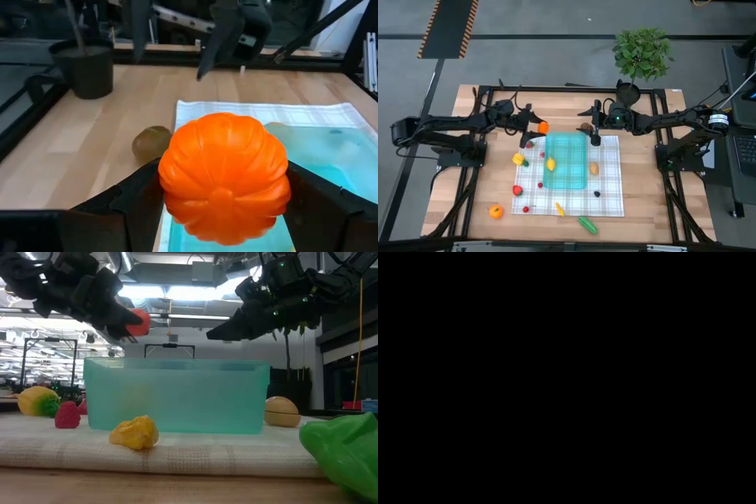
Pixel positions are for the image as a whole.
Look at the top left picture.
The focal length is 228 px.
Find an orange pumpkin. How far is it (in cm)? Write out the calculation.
Position in the image: (224, 183)
Edge pixels: (161, 186), (285, 172)
Apparent size = sqrt((285 - 161)**2 + (186 - 172)**2) = 125 px
Actual size ~ 4.6 cm
Depth = focal length * actual size / apparent size = 228 * 4.6 / 125 = 8.4 cm
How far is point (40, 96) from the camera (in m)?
0.451
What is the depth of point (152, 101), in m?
0.482
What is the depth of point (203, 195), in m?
0.082
